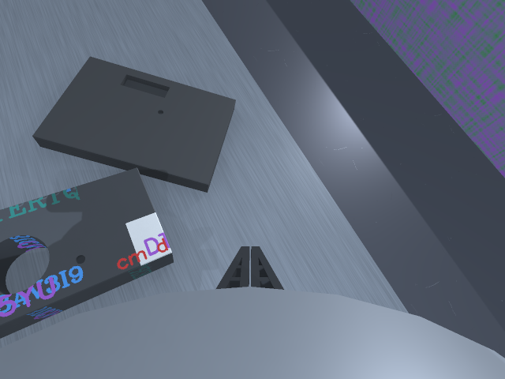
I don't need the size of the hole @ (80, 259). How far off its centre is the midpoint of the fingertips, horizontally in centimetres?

10.1

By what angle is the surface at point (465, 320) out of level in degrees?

0

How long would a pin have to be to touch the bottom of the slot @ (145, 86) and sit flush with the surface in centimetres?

0.6

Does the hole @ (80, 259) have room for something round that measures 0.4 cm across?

yes

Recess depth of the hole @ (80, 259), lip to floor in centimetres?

0.3

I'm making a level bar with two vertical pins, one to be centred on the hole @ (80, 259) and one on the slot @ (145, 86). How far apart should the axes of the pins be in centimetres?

17.0

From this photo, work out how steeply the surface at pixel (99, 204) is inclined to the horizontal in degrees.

0

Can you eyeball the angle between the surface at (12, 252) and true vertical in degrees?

0

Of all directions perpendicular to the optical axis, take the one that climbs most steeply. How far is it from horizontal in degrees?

29

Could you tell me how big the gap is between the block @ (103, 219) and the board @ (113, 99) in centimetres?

0.9

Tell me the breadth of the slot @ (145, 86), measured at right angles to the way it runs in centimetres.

1.4

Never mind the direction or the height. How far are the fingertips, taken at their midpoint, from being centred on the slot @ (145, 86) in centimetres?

19.6

